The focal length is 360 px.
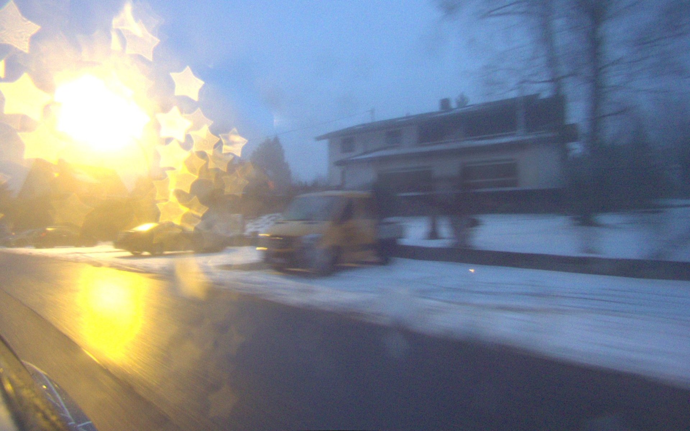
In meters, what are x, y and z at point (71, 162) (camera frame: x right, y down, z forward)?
(-1.76, -0.33, 2.35)

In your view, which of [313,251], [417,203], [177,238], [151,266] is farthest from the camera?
[417,203]

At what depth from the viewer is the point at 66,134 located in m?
2.16

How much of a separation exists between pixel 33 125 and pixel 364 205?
9.11 metres

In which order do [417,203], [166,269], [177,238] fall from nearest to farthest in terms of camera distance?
[166,269]
[177,238]
[417,203]

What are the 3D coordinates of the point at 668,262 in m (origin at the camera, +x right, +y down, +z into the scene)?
(7.43, 1.05, 8.10)

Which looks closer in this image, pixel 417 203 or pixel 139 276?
pixel 139 276

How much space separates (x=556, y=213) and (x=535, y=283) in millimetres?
13150

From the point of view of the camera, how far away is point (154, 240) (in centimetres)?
1547

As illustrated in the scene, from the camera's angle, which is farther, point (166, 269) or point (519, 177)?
point (519, 177)

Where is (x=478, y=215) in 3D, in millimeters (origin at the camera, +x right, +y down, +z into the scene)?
(4383, 48, 11310)

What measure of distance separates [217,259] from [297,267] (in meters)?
6.24

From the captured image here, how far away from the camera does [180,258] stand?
14854 millimetres

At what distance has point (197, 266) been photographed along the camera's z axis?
1116cm

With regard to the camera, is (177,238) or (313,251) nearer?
(313,251)

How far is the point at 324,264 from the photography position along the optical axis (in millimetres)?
8745

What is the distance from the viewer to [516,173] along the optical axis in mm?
20913

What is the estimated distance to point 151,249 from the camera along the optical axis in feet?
50.3

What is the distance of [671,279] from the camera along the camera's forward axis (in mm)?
7983

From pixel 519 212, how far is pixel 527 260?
37.6 feet

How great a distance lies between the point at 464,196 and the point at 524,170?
37.9 feet

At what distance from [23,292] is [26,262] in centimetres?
939

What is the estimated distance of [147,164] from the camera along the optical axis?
25.0 metres
